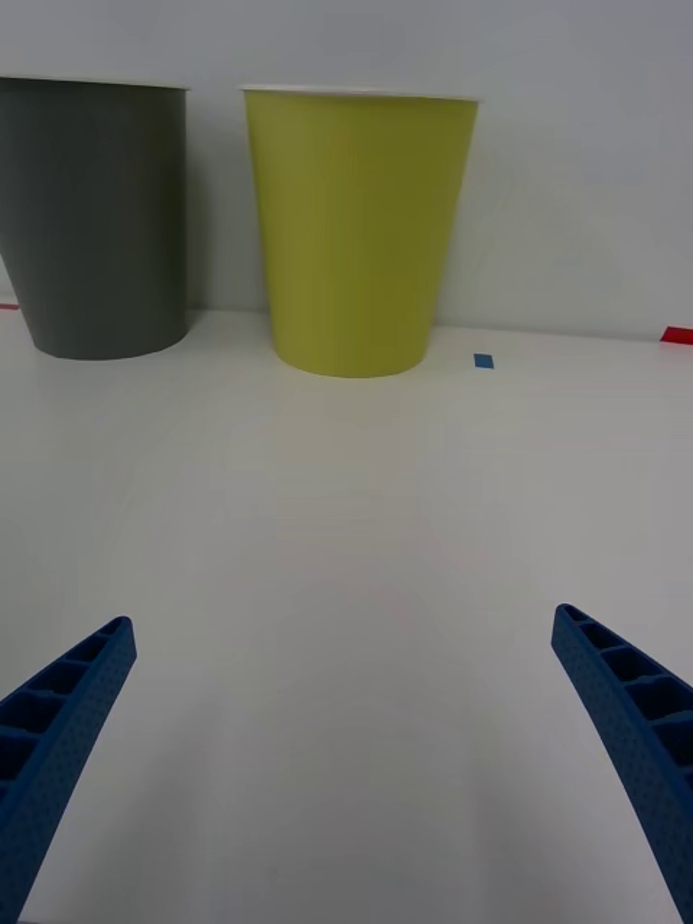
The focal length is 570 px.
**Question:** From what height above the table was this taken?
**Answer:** about 0.220 metres

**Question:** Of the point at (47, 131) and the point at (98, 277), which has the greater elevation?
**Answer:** the point at (47, 131)

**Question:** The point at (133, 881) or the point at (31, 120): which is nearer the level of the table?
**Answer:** the point at (133, 881)

